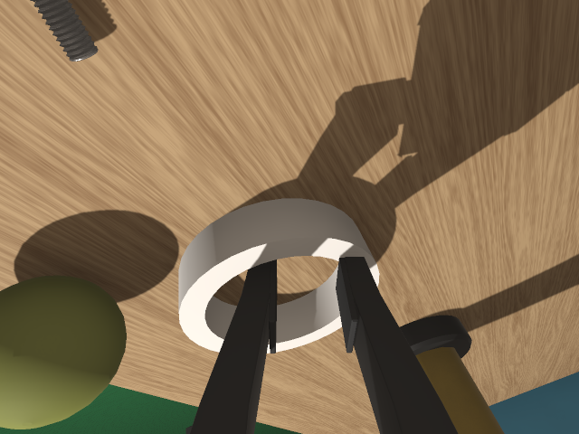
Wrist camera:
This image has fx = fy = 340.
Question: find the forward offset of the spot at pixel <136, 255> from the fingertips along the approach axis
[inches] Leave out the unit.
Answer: 0.2

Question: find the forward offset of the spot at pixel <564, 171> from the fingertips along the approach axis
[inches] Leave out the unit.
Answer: 2.0

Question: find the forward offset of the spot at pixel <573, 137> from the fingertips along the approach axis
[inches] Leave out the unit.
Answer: 1.8

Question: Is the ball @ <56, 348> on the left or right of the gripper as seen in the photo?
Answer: left

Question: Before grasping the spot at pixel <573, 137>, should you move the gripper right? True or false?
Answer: True.

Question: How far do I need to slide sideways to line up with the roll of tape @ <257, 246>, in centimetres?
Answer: left: 2.1

